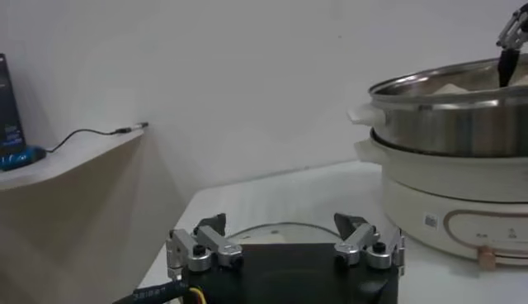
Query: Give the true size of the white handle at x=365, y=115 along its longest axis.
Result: About 6 cm.
